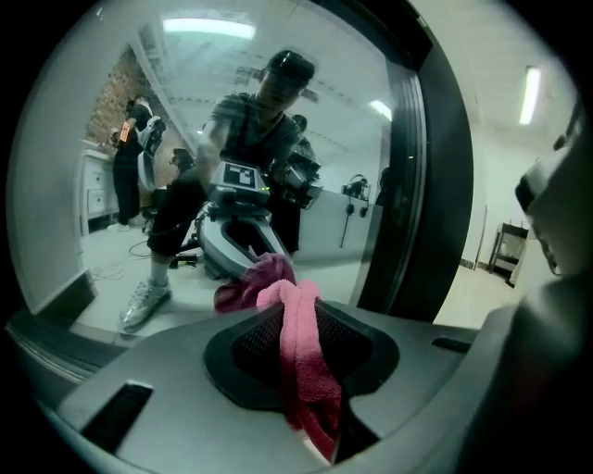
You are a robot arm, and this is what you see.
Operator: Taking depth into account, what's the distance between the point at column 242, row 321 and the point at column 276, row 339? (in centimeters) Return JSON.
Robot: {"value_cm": 3.7}
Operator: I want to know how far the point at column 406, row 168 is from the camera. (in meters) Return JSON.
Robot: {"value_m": 0.241}
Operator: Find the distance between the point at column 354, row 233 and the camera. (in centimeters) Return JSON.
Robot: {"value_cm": 119.5}
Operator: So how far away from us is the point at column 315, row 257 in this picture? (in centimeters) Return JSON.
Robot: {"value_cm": 103.8}
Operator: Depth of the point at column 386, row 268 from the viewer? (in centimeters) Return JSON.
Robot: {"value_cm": 28.5}
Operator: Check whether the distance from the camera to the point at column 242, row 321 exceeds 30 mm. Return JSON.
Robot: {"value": true}
